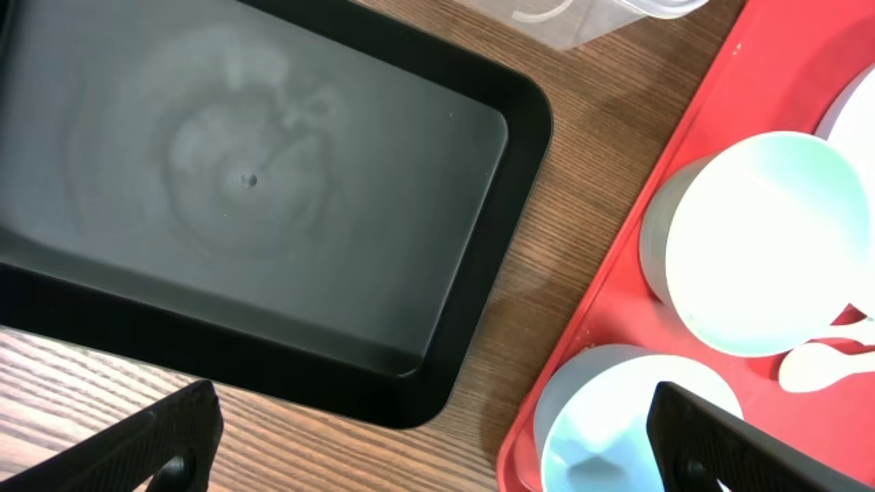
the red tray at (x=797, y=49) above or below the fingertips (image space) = above
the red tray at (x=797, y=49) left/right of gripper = right
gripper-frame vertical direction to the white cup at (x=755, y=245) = down
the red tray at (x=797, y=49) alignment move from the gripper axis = right by 8.5 inches, up by 2.5 inches
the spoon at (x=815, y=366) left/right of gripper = right
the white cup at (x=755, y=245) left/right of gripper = right
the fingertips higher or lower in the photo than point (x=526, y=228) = lower
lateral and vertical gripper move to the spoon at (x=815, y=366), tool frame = right by 9.9 inches, down by 5.1 inches
